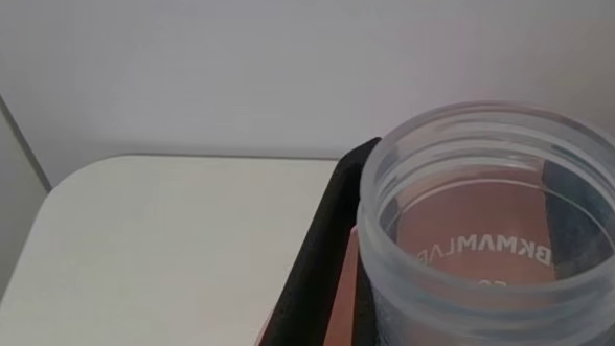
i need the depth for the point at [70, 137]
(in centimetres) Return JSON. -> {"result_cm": 28.1}
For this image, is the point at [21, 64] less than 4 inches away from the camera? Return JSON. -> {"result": false}
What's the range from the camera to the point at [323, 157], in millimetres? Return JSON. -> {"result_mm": 281}
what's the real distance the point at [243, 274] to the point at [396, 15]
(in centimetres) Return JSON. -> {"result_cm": 10.7}
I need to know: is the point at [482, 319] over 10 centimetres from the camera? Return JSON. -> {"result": false}
